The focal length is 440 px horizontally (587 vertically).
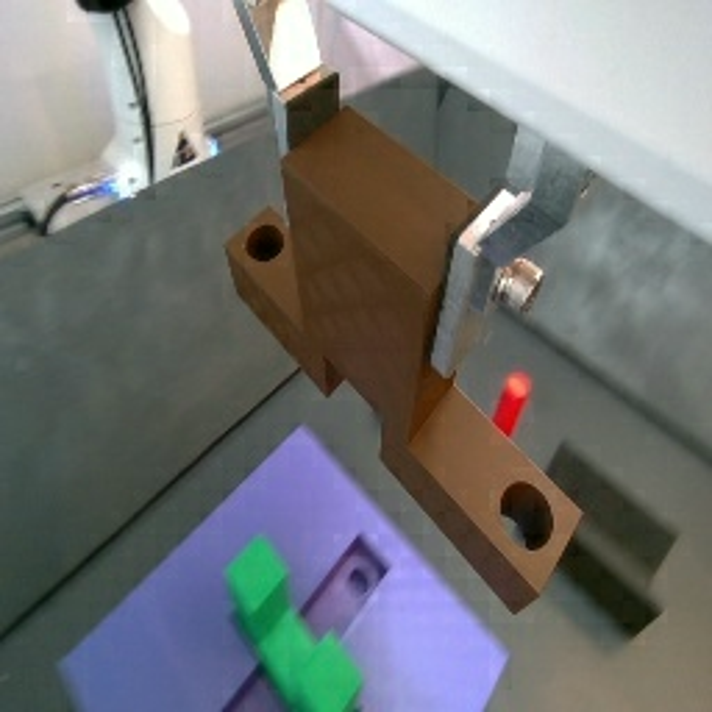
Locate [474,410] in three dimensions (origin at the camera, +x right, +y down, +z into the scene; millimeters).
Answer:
(56, 17, 193)

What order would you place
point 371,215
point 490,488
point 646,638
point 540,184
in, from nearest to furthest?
point 540,184 → point 371,215 → point 490,488 → point 646,638

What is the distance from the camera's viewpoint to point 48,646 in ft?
1.162

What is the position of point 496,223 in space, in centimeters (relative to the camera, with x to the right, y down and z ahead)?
(3.7, -2.5, 10.8)

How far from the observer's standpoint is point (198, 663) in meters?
0.307

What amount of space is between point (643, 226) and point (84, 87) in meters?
0.862

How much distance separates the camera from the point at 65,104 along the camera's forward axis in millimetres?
708

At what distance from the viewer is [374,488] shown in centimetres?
45.8

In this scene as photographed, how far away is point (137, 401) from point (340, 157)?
0.345 meters

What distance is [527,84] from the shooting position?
66mm

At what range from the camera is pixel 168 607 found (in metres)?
0.325

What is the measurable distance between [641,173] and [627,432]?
1.834 feet

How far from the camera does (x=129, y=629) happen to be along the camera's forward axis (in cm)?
31.5

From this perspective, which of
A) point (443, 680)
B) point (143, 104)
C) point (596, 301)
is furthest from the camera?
point (596, 301)

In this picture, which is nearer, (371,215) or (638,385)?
(371,215)

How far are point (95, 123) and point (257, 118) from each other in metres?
0.306

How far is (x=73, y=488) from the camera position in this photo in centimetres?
38.4

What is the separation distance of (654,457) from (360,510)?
14.66 inches

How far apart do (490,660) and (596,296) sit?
0.412 m

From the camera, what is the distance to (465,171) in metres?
0.672

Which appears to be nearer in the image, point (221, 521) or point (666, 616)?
point (221, 521)

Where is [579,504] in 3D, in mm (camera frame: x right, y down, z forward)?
(243, 115, 453)

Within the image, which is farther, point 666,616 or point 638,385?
point 638,385
